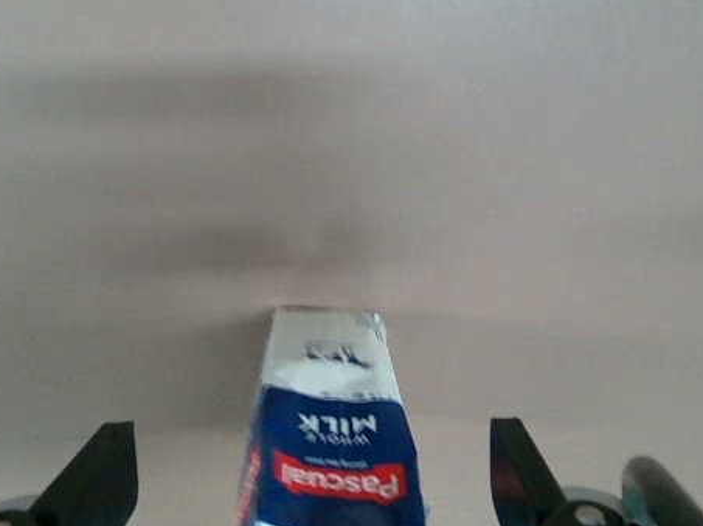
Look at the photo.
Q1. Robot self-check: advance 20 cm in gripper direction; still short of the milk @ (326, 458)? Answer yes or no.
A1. No.

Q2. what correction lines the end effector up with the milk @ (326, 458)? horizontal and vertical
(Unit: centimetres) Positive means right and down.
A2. (0.0, 5.6)

